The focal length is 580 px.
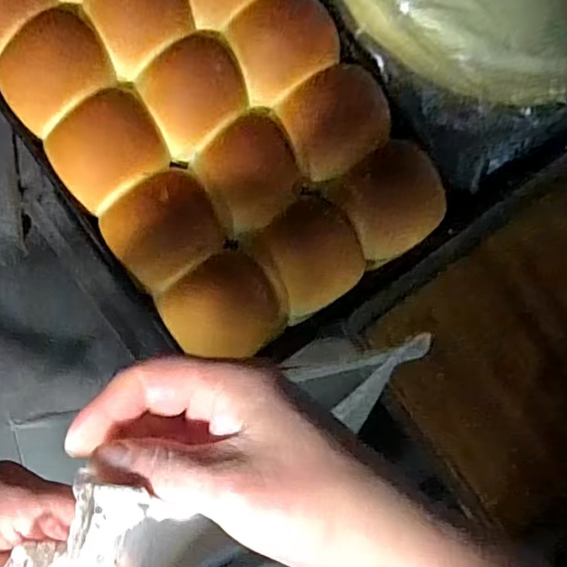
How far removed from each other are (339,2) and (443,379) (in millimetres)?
489

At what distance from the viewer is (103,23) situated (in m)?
0.76

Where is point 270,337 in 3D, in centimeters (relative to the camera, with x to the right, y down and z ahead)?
(-2.0, 6.9, 70.7)

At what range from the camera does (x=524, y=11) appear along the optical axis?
0.92 metres

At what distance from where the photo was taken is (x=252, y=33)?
31.18 inches

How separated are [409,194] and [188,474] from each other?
2.100 feet

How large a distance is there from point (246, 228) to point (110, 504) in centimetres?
54.3

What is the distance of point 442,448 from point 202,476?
626 millimetres

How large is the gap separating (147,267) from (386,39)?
16.37 inches

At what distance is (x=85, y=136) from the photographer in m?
0.70

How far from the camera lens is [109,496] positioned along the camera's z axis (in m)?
0.20

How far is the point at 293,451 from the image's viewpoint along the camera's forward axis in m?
0.21

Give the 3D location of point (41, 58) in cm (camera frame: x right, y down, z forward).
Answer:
(-29.3, -25.9, 72.3)

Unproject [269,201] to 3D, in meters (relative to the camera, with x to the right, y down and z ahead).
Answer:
(-0.026, -0.085, 0.732)

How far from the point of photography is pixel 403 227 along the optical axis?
790 millimetres

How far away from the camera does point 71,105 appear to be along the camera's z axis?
70.5cm

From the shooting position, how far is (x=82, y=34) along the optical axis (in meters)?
0.73

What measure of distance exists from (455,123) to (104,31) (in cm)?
43.7
